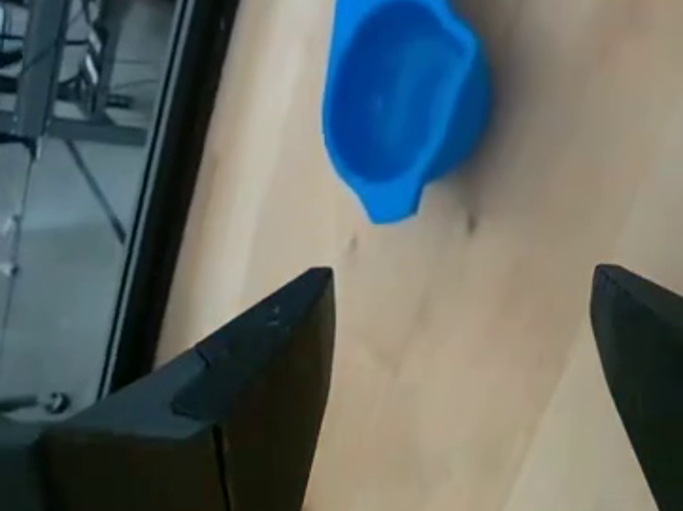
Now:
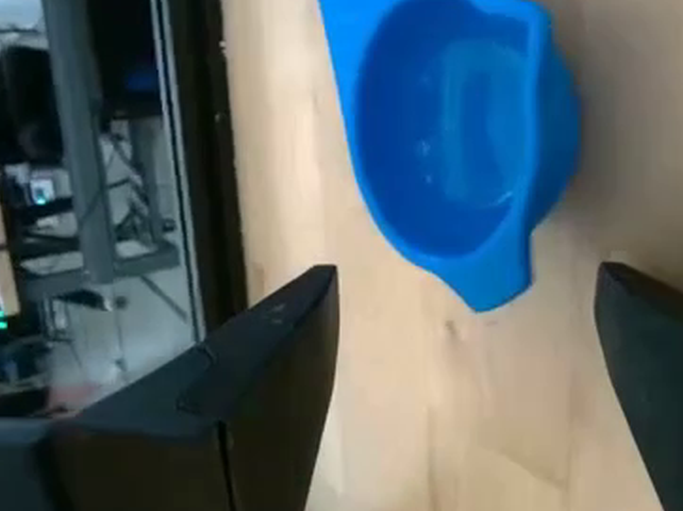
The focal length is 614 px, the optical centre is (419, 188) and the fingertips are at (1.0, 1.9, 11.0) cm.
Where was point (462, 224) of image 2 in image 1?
[384, 162]
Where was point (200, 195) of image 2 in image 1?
[184, 90]
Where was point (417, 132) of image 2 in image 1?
[376, 92]
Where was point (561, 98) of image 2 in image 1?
[474, 98]
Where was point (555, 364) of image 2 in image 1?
[417, 279]
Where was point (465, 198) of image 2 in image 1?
[392, 146]
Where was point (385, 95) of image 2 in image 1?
[363, 61]
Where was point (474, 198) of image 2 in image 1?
[398, 148]
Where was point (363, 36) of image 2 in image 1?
[360, 15]
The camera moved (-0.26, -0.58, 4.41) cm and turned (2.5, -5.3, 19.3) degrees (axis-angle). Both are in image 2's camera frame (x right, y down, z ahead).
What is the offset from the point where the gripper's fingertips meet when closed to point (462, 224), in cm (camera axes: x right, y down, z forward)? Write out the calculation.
In image 1: (384, 162)
Lens distortion: small
With the camera's turn undone = (384, 162) rotated by (-2.5, 5.3, -19.3) degrees = (438, 192)
Parallax in y = 192 - 224 = -32 px
Pixels from centre = 192 - 188 = 4 px
Depth = (focal length * move down - pixels from centre * move ahead) / parallax = (614 * (-0.58) - 4 * 4.41) / (-32) = (-356.12 - 17.64) / (-32) = -373.76 / (-32) = 11.7 cm
Right of the camera = (x - centre x) * depth / focal length = (462 - 419) * 11.7 / 614 = 0.8 cm
Down from the camera = (y - centre y) * depth / focal length = (224 - 188) * 11.7 / 614 = 0.7 cm
Offset = (right, down, depth) - fingertips = (0.8, 0.7, 11.7) - (1.0, 1.9, 11.0) = (-0.2, -1.2, 0.7) cm
Is that point where the fingertips would close? maybe
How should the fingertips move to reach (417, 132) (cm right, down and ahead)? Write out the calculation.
In image 1: (376, 92)
Lens distortion: small
With the camera's turn undone = (376, 92) rotated by (-2.5, 5.3, -19.3) degrees = (407, 129)
Parallax in x = 407 - 417 = -10 px
Pixels from centre = 407 - 419 = -12 px
Depth = (focal length * move right - pixels from centre * move ahead) / parallax = (614 * (-0.26) - (-12) * 4.41) / (-10) = (-159.64 - (-52.92)) / (-10) = -106.72 / (-10) = 10.7 cm
Right of the camera = (x - centre x) * depth / focal length = (417 - 419) * 10.7 / 614 = 0.0 cm
Down from the camera = (y - centre y) * depth / focal length = (132 - 188) * 10.7 / 614 = -1.0 cm
Offset = (right, down, depth) - fingertips = (0.0, -1.0, 10.7) - (1.0, 1.9, 11.0) = (-1.0, -2.9, -0.3) cm
Is that point where the fingertips would close? no
